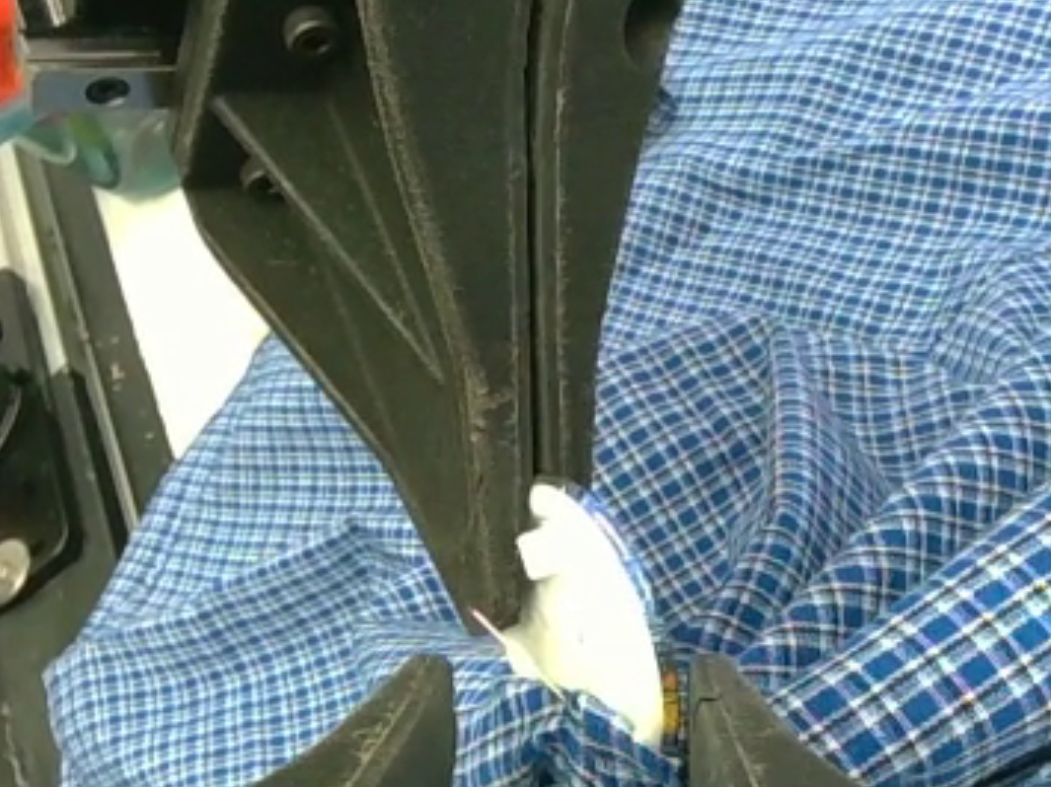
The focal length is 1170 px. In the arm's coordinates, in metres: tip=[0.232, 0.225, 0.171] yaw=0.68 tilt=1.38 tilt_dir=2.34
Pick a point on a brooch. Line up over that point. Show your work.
Brooch: pixel (584, 616)
Going straight down, the gripper lands at: (577, 687)
Gap right in the picture: about 0.003 m
Gap up in the picture: about 0.007 m
Picture right, in the arm's axes = (cos(yaw), sin(yaw)) = (cos(0.68), sin(0.68)) = (0.778, 0.629)
Picture up, in the arm's axes = (-sin(yaw), cos(yaw)) = (-0.629, 0.778)
Move = gap right * picture right + gap up * picture up = 0.003 * (0.778, 0.629) + 0.007 * (-0.629, 0.778) = (-0.002, 0.007) m
Target = tip + move = (0.232, 0.225) + (-0.002, 0.007) = (0.230, 0.232) m
Distance to move = sqrt((-0.002)^2 + 0.007^2) = 0.007 m
Already lined up (within 0.02 m)? 0.007 < 0.02, so yes
